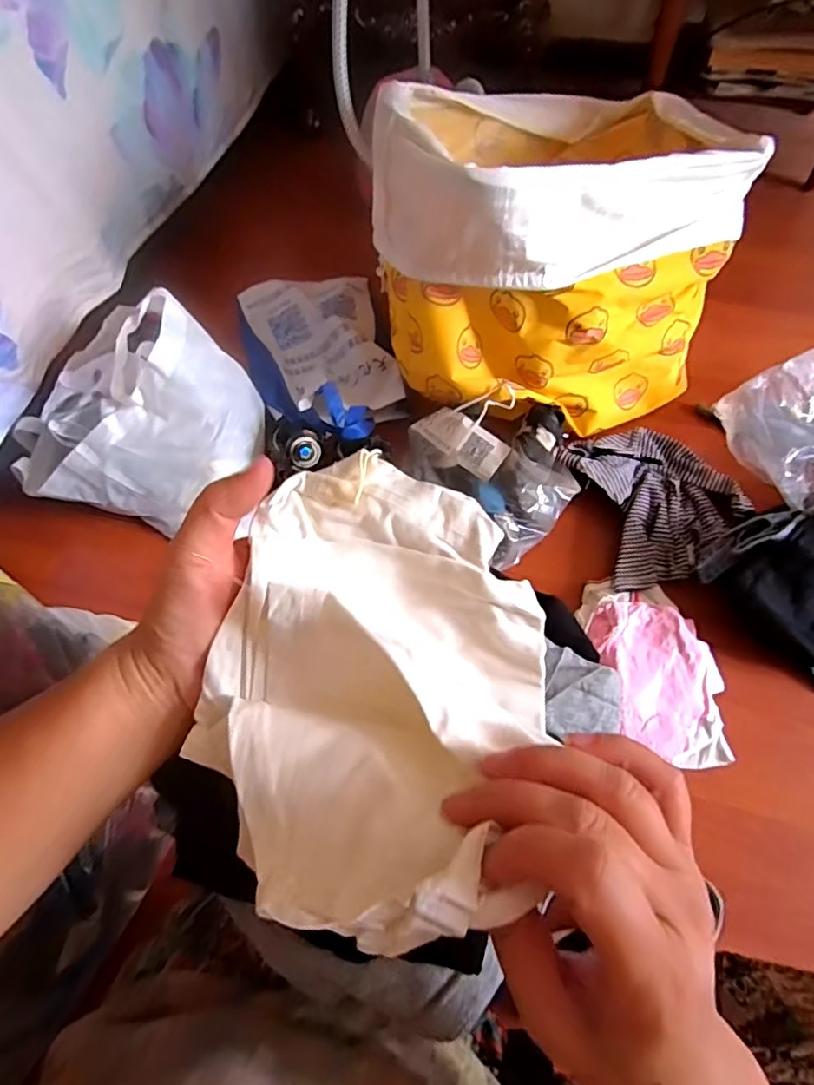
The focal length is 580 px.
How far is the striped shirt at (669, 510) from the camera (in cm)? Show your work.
Opposite edges: (629, 430), (688, 578)
Physical span ≈ 24.5 cm
Apparent span = √((688 − 629)² + (578 − 430)²) = 159 px
Depth = focal length × physical span ÷ apparent span = 580 × 24.5 ÷ 159 = 89.4 cm
